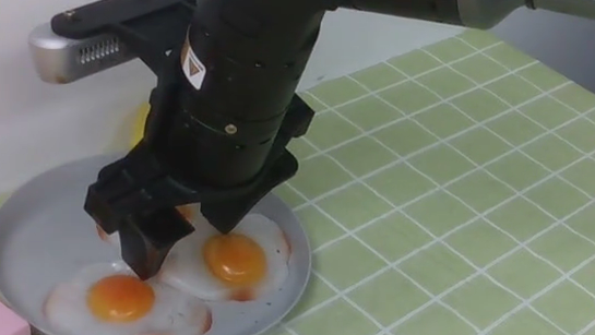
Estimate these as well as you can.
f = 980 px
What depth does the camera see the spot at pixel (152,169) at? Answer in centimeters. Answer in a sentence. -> Measured from the camera, the spot at pixel (152,169) is 51.7 cm away.
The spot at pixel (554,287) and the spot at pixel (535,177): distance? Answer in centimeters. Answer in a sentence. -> Measured in 3D, the distance from the spot at pixel (554,287) to the spot at pixel (535,177) is 13.2 cm.
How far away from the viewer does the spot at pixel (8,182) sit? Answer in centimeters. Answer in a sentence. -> In camera coordinates, the spot at pixel (8,182) has a depth of 65.2 cm.
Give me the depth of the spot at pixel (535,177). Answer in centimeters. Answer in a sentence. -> The spot at pixel (535,177) is at a depth of 75.7 cm.
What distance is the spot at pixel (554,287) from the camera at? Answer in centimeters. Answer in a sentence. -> The camera depth at the spot at pixel (554,287) is 64.8 cm.
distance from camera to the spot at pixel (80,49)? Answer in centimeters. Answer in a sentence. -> The spot at pixel (80,49) has a depth from the camera of 51.7 cm.
